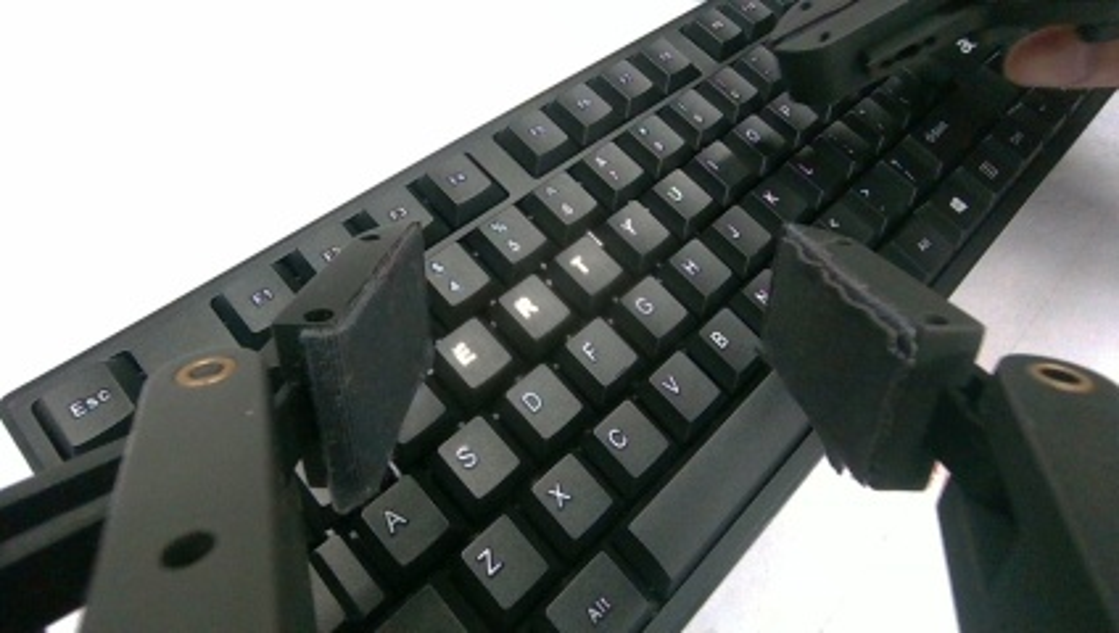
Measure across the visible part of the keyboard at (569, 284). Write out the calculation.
Actual size ≈ 13.1 cm
Edges: (479, 126), (730, 566)
Size in pixels = √((730 - 479)² + (566 - 126)²) = 507 px
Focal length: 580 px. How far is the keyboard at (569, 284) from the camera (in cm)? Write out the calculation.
Distance from the camera = focal length · actual size / size in pixels = 580 · 13.1 / 507 = 15.0 cm
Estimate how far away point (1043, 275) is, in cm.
19.7
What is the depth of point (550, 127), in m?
0.165
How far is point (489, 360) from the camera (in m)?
0.131
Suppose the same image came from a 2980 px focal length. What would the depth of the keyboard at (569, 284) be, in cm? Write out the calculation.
Distance from the camera = focal length · actual size / size in pixels = 2980 · 13.1 / 507 = 77.0 cm
